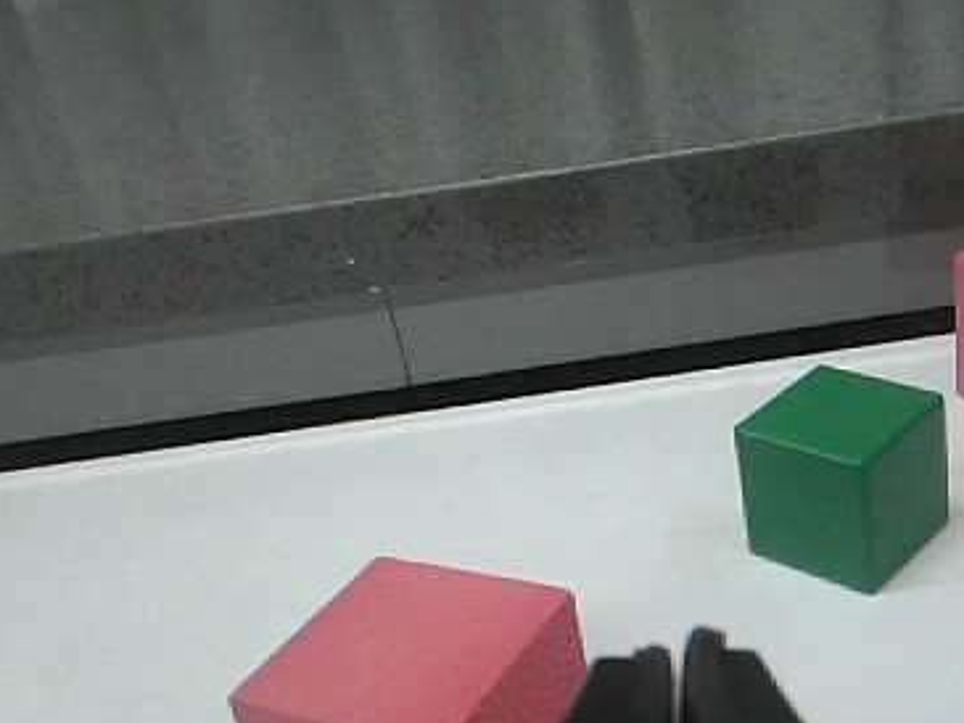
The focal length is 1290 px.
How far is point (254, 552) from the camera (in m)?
0.476
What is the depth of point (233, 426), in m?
0.561
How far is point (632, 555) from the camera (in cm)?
43.9
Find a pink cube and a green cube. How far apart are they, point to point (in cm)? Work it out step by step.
Pink cube: at (397, 719), depth ≈ 29.3 cm
Green cube: at (843, 455), depth ≈ 38.1 cm
Offset in the image plane ≈ 12.7 cm
Depth offset = 38.1 − 29.3 = 8.8 cm
Distance = √(offset in the image plane² + depth offset²) = √(12.7² + 8.8²) = 15.5 cm
